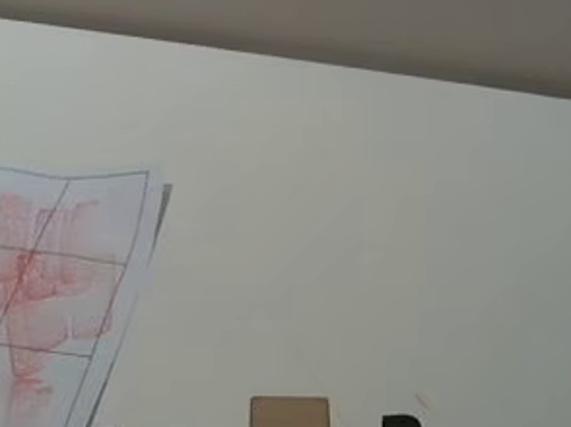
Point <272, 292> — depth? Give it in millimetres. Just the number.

245

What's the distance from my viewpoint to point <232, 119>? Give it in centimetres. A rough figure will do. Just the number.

29

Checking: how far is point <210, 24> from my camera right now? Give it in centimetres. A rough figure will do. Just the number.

33

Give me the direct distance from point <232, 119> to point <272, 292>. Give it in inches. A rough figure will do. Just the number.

3

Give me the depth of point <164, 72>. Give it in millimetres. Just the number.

303

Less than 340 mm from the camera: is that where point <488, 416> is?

Yes

